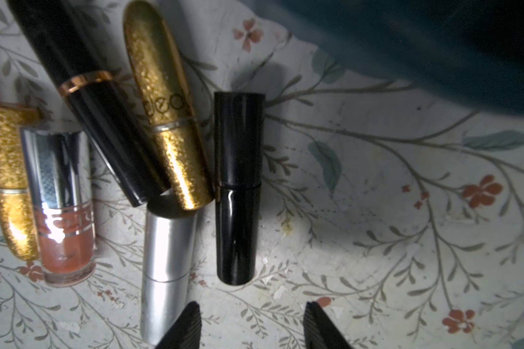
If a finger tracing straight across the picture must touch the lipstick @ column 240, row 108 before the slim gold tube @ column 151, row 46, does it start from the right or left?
right
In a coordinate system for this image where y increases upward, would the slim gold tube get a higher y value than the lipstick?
yes
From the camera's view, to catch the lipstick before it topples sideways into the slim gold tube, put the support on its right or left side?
left
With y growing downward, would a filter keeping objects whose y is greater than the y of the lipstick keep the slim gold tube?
no
